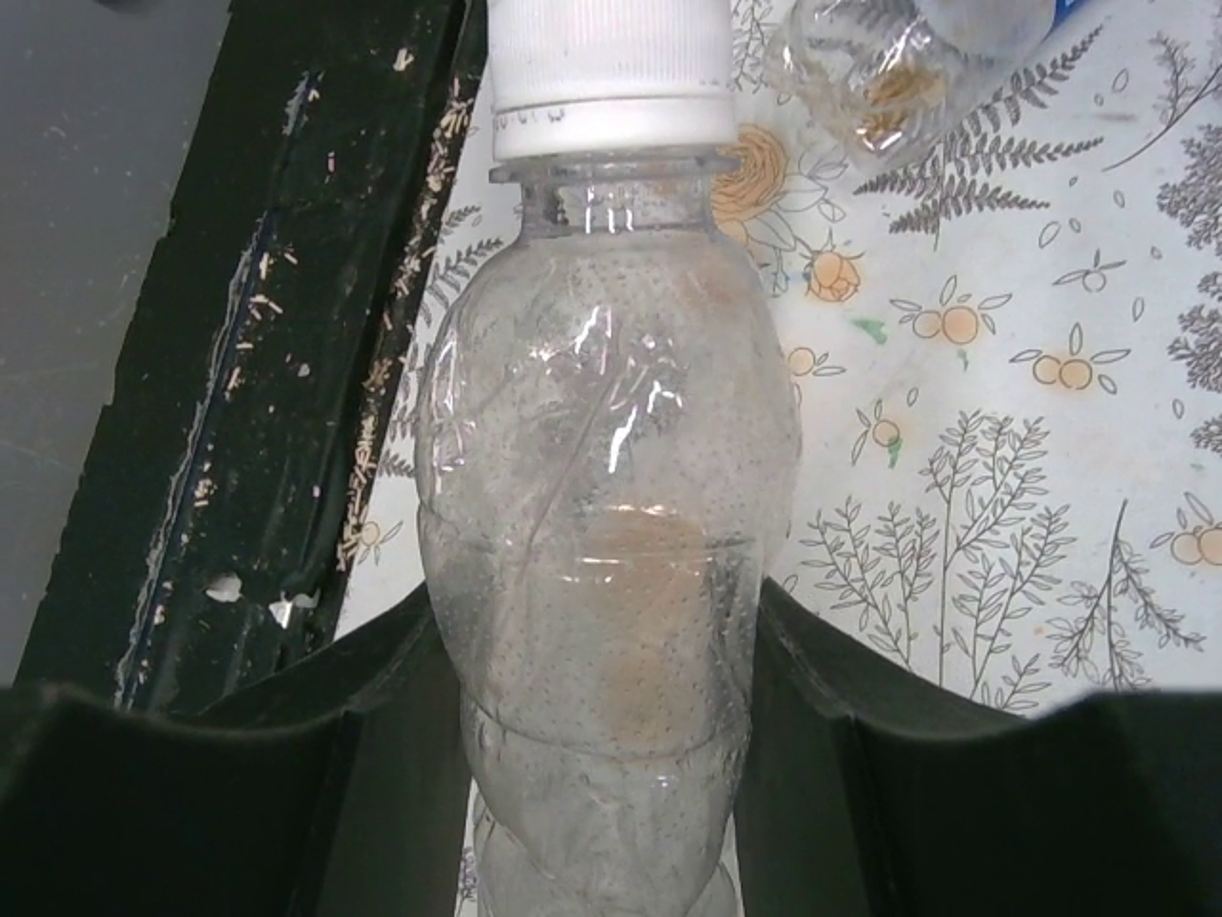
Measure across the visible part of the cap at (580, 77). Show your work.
Real size ≈ 2.8 cm
Opposite edges: (494, 80), (730, 74)
Apparent size = √((730 − 494)² + (80 − 74)²) = 236 px
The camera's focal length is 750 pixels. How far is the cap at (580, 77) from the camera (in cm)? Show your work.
Distance = focal length × real size ÷ apparent size = 750 × 2.8 ÷ 236 = 8.9 cm
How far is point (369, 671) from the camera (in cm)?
8.6
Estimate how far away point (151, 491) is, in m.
0.308
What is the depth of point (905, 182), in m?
0.256
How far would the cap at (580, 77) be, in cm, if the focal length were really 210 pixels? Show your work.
Distance = focal length × real size ÷ apparent size = 210 × 2.8 ÷ 236 = 2.5 cm
